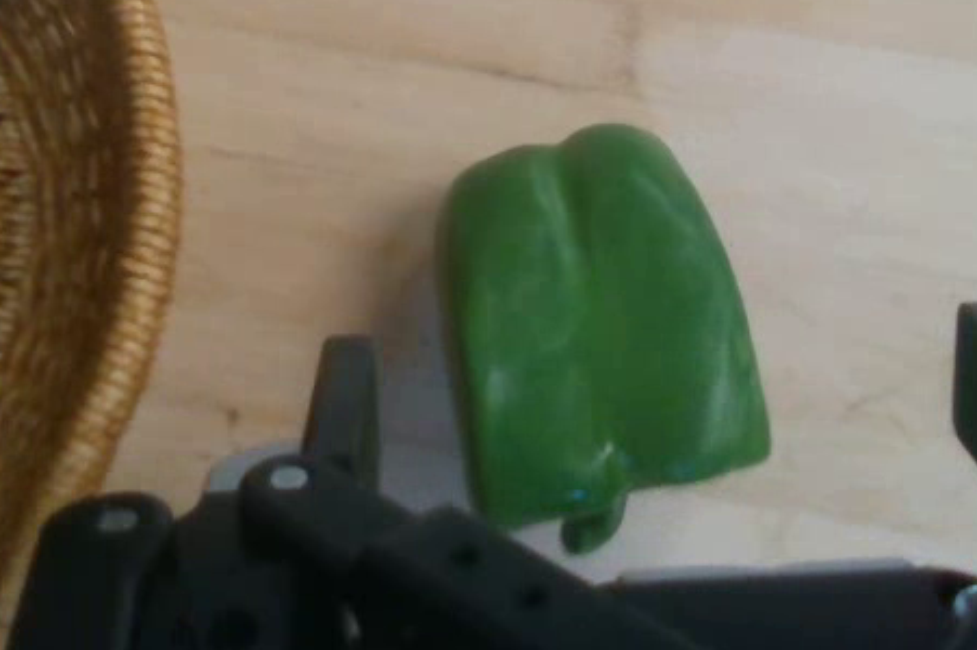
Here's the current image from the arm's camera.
1. Jaw opening for the green bell pepper at pixel 601,321? Give it in millimeters. Reply in plain English.
In reality, the green bell pepper at pixel 601,321 is 57 mm wide.
